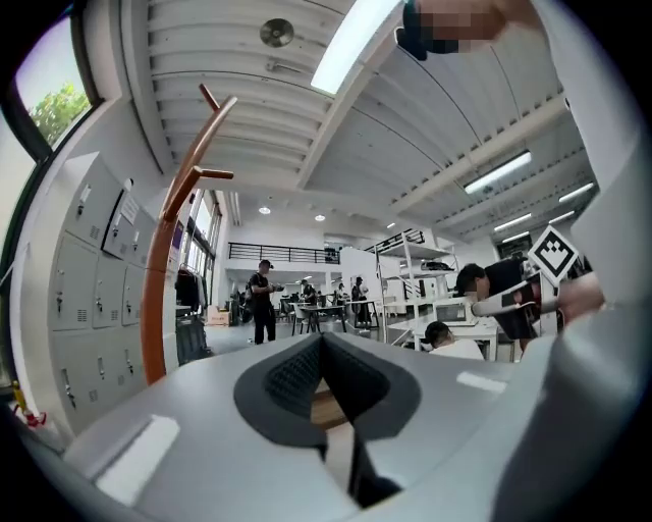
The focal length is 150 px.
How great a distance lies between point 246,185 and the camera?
5.796 ft

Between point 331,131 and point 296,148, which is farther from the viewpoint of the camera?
point 296,148

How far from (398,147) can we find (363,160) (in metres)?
0.50

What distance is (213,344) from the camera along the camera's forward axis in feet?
7.73

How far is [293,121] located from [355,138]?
71.5 centimetres

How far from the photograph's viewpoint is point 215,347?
2.22 m

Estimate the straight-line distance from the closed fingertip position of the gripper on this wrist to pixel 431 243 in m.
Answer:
4.27

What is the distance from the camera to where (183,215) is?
6.835ft

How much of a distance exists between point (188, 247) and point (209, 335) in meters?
2.11

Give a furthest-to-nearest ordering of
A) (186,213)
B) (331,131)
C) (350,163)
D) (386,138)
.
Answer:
(186,213) → (350,163) → (386,138) → (331,131)

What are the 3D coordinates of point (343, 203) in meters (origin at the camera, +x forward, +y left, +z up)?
(2.401, -0.326, 0.903)

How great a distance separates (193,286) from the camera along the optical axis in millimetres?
2275

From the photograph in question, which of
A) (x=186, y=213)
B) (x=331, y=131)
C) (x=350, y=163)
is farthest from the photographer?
(x=186, y=213)

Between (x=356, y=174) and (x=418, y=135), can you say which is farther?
(x=356, y=174)

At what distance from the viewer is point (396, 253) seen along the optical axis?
2.50 metres

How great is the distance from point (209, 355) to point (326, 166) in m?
3.29

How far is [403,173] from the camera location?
80.81 inches

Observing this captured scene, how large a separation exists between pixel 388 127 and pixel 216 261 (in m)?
6.08

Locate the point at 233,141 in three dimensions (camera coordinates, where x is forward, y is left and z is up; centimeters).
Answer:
(137.0, 104.1, 136.6)

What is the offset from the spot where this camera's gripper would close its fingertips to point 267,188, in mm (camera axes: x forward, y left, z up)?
(1778, 763, 1004)

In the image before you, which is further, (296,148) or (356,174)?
(356,174)

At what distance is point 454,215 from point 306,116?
4117 mm

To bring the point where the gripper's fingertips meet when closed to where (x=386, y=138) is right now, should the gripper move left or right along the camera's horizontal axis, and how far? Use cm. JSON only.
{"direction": "right", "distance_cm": 74.0}

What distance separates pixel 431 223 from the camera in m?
3.48

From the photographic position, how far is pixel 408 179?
217.5 centimetres

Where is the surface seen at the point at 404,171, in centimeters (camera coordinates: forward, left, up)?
(200.5, -124.1, 133.3)

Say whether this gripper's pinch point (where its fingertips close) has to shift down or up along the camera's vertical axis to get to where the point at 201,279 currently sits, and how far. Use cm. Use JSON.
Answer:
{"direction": "down", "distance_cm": 37.5}
